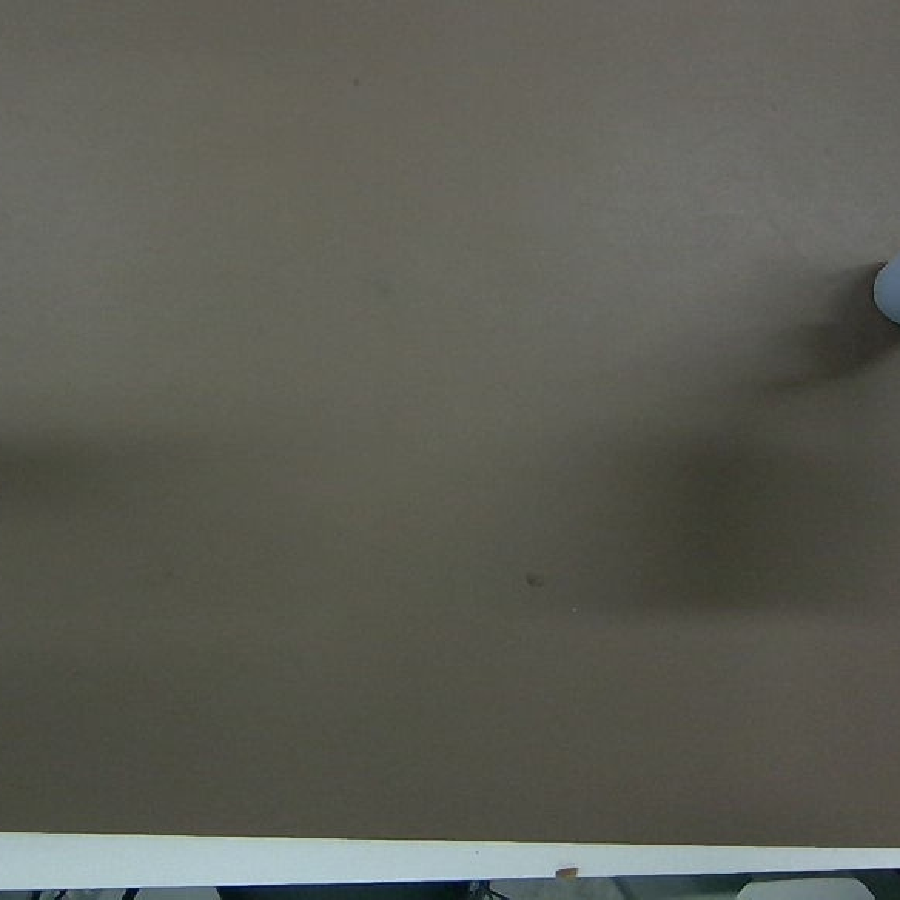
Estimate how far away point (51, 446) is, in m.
0.845
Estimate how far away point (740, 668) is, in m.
0.836
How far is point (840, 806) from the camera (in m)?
0.819
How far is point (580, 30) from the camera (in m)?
0.879
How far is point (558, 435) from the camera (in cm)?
84.8
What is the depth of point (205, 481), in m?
0.846
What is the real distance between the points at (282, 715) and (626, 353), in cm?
39.8
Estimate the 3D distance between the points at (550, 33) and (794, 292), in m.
0.292
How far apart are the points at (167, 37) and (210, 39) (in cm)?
3.6
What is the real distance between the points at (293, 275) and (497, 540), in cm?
26.9
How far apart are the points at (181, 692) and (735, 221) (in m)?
0.589
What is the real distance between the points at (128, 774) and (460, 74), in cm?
62.2
